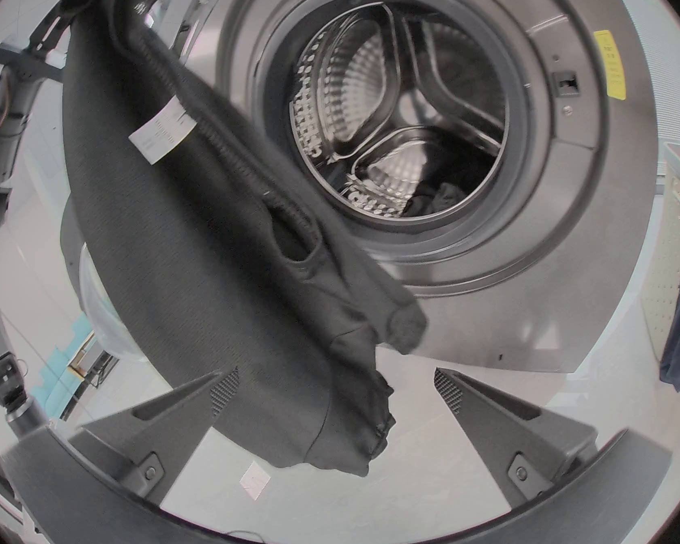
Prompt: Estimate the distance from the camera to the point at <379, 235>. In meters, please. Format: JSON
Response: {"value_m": 0.317}

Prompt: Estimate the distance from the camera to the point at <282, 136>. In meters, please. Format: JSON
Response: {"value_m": 0.277}

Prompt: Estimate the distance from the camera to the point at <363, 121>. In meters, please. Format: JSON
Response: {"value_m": 0.424}

